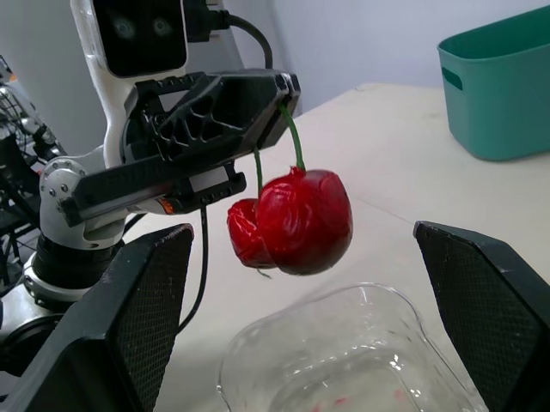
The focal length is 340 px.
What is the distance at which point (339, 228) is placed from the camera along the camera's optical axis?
9.5 centimetres

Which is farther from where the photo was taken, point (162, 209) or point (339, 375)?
point (339, 375)

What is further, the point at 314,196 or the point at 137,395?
the point at 314,196

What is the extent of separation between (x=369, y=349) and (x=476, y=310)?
0.251 meters

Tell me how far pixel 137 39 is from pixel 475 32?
0.537 metres

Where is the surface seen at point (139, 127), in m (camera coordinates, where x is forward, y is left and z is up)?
(0.145, 0.059, 0.035)

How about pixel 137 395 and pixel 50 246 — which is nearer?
pixel 137 395

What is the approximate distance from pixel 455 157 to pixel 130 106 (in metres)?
0.477

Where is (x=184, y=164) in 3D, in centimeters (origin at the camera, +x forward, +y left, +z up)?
(13.5, 3.7, 1.8)

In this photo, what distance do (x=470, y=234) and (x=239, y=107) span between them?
69 millimetres

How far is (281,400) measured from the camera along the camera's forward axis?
0.285 metres

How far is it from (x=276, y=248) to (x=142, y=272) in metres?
0.040

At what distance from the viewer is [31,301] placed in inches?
10.42

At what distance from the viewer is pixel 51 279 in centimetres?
25.7

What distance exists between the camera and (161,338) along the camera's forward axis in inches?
2.90

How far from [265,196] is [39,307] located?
0.257 metres

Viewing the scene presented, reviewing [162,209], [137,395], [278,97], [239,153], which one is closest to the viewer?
[137,395]

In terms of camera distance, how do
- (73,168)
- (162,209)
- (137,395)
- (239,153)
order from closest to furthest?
(137,395) → (239,153) → (162,209) → (73,168)

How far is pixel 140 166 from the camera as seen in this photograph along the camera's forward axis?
130 millimetres

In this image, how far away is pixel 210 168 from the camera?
0.139 m

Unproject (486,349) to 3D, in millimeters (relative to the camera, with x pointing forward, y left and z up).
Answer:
(69, -44, -29)

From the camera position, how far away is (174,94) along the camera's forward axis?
0.140m

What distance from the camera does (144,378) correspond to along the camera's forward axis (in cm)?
6.5
